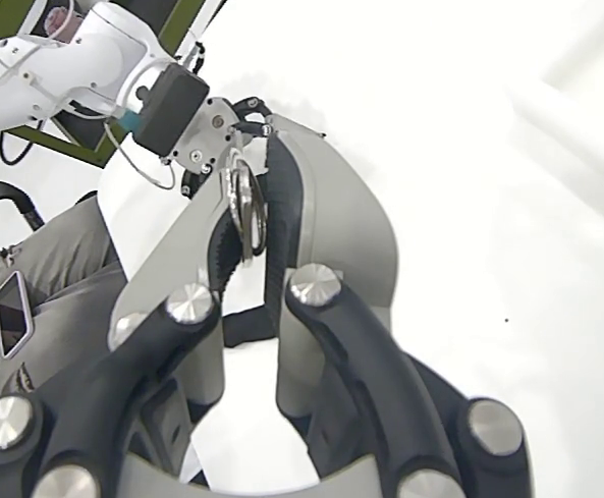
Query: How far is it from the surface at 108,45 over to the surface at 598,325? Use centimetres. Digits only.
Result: 46.7
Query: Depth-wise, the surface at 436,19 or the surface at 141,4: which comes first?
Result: surface at 436,19
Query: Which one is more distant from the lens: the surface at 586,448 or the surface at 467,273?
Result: surface at 467,273
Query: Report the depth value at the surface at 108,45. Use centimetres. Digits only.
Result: 43.5
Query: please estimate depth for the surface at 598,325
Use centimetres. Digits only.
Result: 33.7
